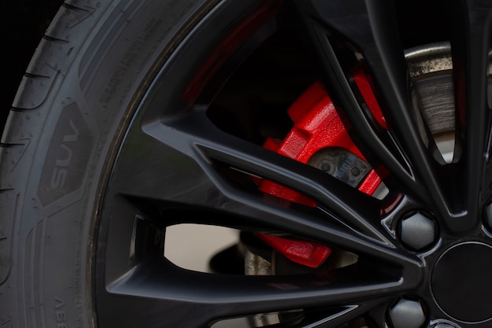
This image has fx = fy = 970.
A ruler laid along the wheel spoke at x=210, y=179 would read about 18 cm.
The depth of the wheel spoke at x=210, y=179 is 68 cm.
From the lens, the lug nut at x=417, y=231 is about 69 cm away.
